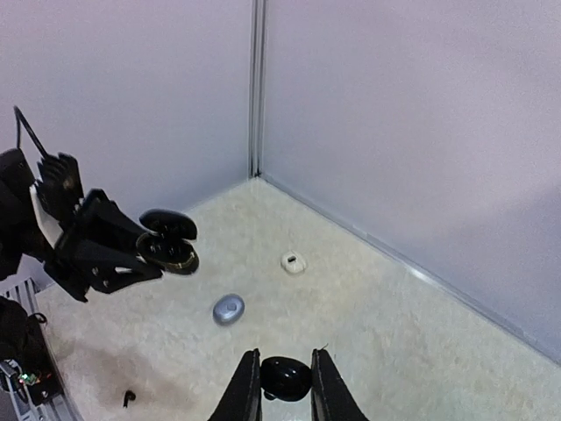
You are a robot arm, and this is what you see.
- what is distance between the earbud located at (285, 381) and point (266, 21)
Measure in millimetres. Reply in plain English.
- Going straight from the earbud located at (285, 381) to point (266, 21) covers 794 mm.
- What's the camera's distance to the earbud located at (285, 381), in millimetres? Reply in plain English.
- The earbud located at (285, 381) lies at roughly 83 mm from the camera.
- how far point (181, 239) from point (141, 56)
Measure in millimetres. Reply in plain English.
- Measured in 3D, the distance from point (181, 239) to point (141, 56) is 499 mm.
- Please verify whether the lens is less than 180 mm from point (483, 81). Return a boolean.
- false
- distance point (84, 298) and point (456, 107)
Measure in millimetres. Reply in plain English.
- The segment joining point (84, 298) and point (456, 107) has a length of 620 mm.
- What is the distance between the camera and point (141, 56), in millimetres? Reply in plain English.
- The z-distance from the camera to point (141, 56) is 520 mm.
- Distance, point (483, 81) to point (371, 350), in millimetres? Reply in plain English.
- The direct distance between point (483, 81) and point (371, 350) works out to 520 mm.
